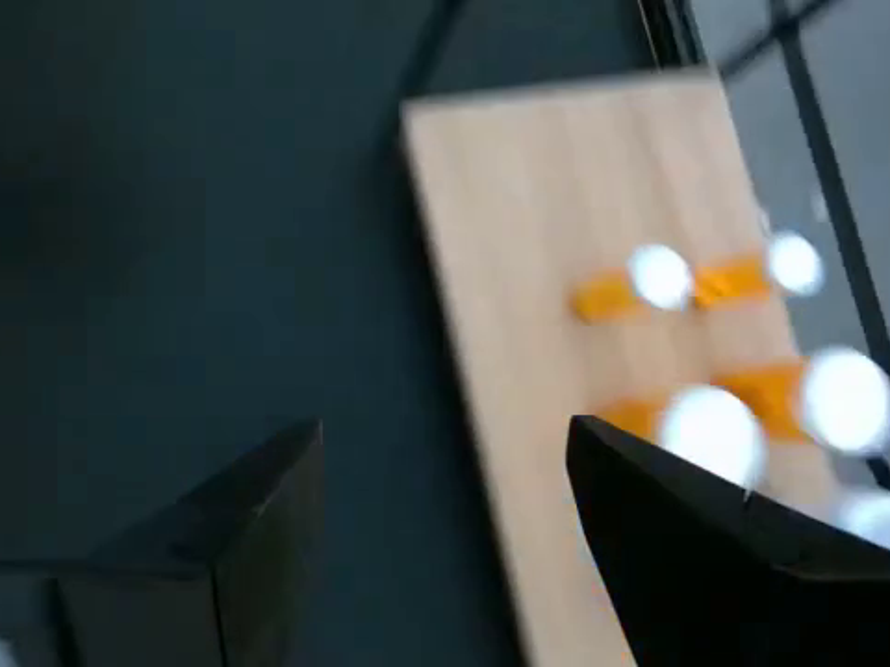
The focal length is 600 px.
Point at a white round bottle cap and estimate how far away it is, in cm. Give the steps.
Position in the image: (657, 267)
Endpoints: (660, 245), (660, 306)
Size in the image = 306 − 245 = 61 px
True size ≈ 2.7 cm
Depth = focal length × true size / size in the image = 600 × 2.7 / 61 = 26.6 cm
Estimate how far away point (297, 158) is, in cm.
33.9
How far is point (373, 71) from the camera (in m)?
0.35
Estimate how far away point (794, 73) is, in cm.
151.9
